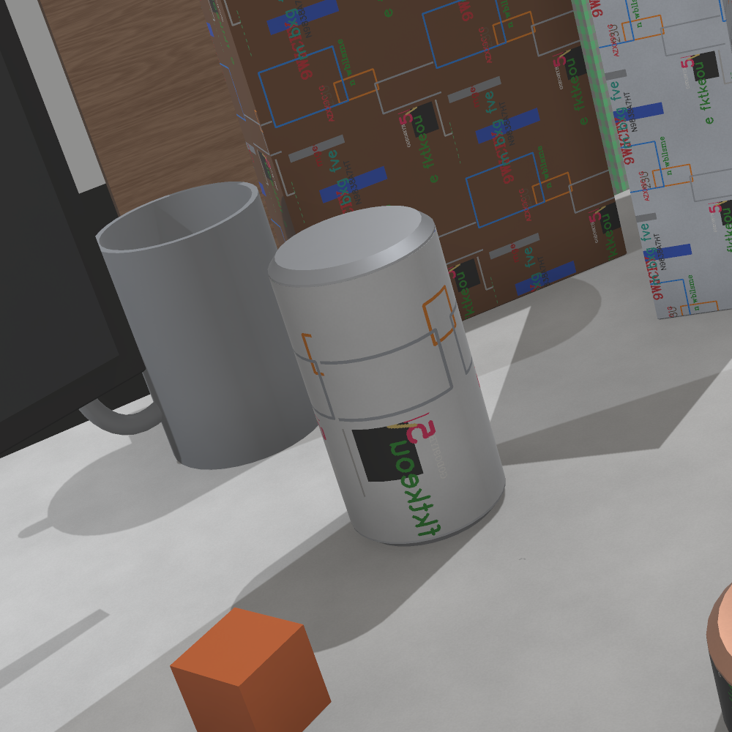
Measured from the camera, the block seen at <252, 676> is 0.46 metres away.
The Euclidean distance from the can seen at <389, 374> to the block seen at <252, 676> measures 0.13 metres.
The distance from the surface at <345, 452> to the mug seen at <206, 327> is 0.12 metres.
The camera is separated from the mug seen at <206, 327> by 0.64 metres.
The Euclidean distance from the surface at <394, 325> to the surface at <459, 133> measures 0.22 metres.
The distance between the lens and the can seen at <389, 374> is 0.53 metres.
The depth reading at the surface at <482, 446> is 0.56 metres.
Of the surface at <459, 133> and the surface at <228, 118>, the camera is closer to the surface at <459, 133>.
